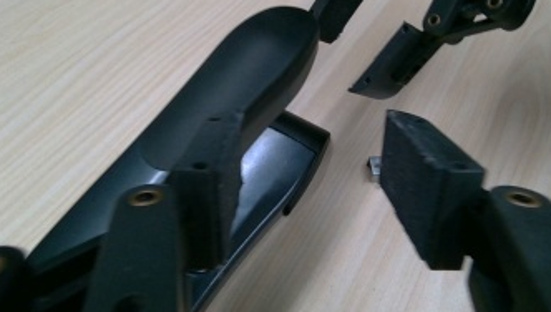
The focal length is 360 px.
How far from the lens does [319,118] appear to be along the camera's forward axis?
0.248 m

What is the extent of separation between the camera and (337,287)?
0.616 feet

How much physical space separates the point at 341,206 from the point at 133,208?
15.6cm

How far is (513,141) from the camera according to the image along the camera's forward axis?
233 millimetres

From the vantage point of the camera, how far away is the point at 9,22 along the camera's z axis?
318 millimetres

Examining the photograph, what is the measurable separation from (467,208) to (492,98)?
0.217 meters

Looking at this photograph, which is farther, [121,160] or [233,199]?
[121,160]

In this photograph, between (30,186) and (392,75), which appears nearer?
(392,75)

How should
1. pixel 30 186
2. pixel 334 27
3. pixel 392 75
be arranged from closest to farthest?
pixel 392 75
pixel 334 27
pixel 30 186

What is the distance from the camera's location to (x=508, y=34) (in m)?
0.292

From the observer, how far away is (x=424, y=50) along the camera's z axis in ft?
0.545

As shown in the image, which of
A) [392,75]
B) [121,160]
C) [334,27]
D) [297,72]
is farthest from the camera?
[334,27]

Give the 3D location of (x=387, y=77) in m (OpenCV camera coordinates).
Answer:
(0.056, -0.039, 0.176)

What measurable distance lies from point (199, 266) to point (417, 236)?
52 mm

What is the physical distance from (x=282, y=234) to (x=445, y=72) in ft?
0.587

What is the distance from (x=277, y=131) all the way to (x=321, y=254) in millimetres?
77

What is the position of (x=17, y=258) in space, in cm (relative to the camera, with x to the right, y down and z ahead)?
(-4.3, 1.7, 6.3)

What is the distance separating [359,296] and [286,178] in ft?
0.237

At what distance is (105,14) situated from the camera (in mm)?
320

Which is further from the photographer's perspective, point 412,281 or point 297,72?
point 412,281

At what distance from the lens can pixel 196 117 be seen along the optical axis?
128mm

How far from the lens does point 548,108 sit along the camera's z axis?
0.810 ft

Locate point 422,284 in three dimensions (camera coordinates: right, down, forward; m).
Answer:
(0.076, 0.067, 0.187)
